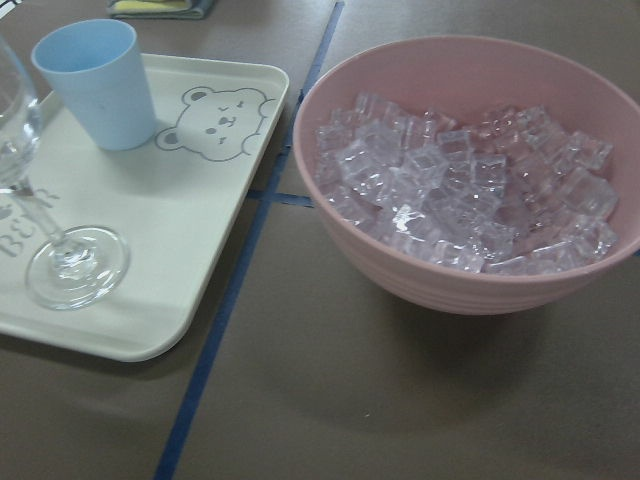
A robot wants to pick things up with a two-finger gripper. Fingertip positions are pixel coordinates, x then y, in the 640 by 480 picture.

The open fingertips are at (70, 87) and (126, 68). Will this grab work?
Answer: No

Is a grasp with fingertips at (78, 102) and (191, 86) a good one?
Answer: No

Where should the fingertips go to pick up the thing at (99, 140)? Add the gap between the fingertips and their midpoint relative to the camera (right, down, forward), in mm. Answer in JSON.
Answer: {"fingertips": [[42, 95], [153, 60]], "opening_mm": 90, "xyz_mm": [-179, -134, 376]}

